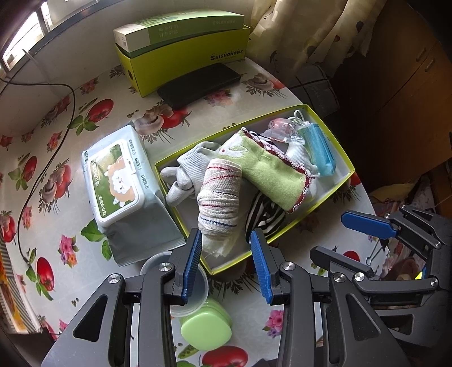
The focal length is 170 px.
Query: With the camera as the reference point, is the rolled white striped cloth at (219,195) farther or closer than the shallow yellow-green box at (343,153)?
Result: Closer
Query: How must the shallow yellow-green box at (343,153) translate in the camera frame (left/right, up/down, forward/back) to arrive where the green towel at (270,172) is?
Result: 6.2in to the left, 1.7in down, 2.4in back
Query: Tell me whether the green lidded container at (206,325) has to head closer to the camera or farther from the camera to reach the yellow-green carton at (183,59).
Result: Farther
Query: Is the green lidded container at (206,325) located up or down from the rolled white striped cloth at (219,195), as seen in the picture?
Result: Down
